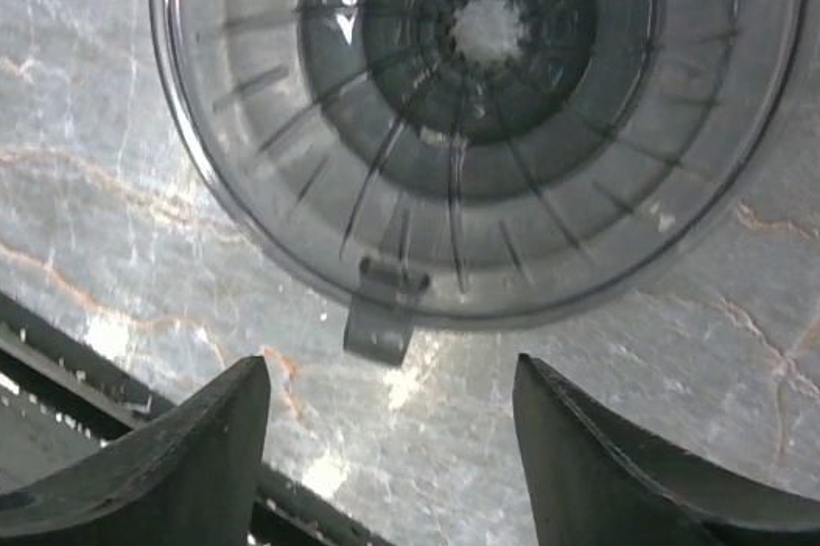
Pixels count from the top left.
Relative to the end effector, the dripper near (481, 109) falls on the right.
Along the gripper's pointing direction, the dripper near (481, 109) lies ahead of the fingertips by 7.6 cm.
